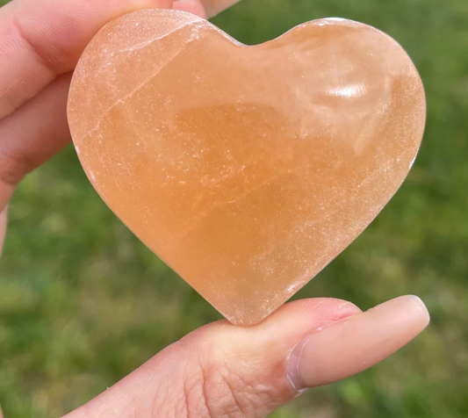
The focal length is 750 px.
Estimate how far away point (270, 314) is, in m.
0.156
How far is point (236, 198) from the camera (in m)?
0.149
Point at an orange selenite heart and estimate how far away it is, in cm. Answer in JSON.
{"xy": [245, 147], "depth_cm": 14.9}
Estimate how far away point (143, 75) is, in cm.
15.1
